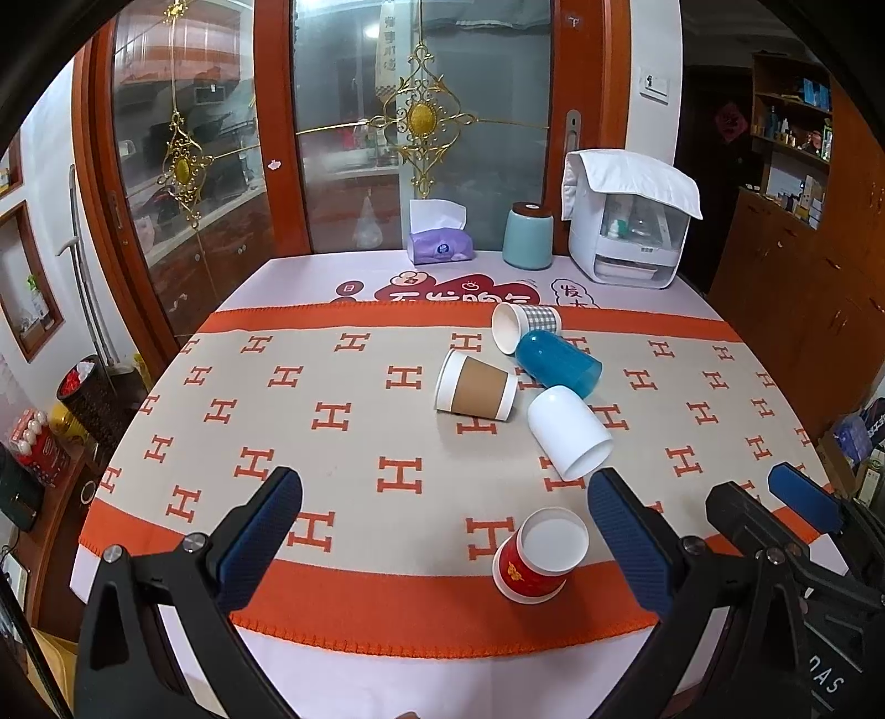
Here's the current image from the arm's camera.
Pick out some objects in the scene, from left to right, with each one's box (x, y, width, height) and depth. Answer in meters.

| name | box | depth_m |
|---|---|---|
| purple tissue pack | [407, 228, 68, 37] | 0.700 |
| brown paper cup | [435, 350, 82, 71] | 0.364 |
| red paper cup | [492, 507, 97, 98] | 0.203 |
| checkered paper cup | [492, 303, 70, 52] | 0.467 |
| teal canister | [502, 202, 52, 68] | 0.667 |
| blue plastic cup | [514, 330, 89, 69] | 0.403 |
| white plastic cup | [527, 386, 86, 95] | 0.315 |
| white cloth | [561, 149, 141, 72] | 0.503 |
| white plastic storage box | [562, 149, 140, 140] | 0.577 |

